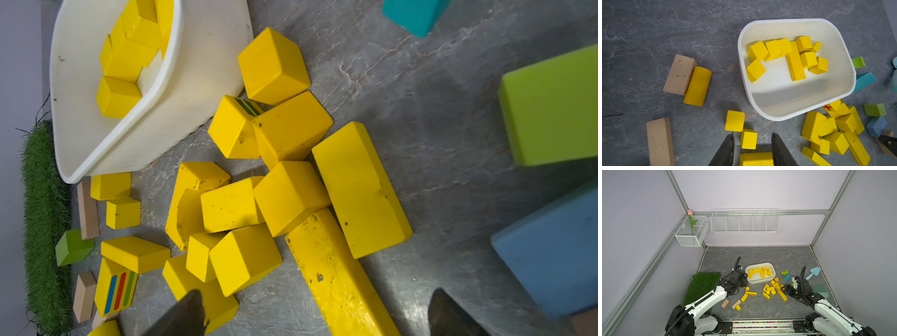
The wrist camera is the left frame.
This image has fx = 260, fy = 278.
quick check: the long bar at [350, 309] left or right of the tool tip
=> right
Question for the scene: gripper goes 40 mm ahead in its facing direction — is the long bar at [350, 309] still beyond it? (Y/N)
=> N
